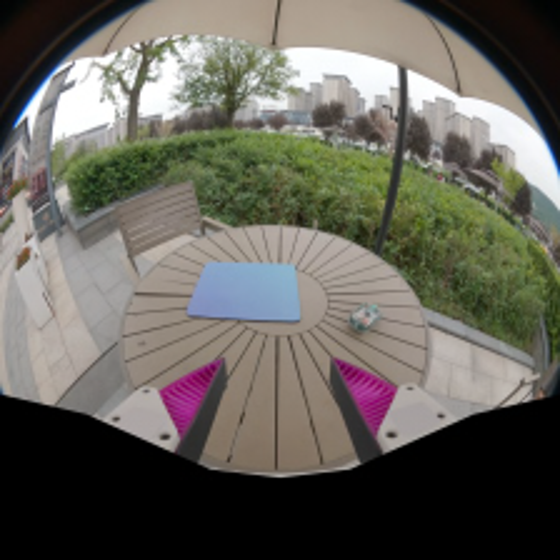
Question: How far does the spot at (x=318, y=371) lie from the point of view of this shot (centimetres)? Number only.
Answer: 38.6

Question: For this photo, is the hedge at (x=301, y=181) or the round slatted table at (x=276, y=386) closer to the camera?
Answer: round slatted table

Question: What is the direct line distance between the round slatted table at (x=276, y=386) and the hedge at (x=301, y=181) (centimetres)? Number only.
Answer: 197.2

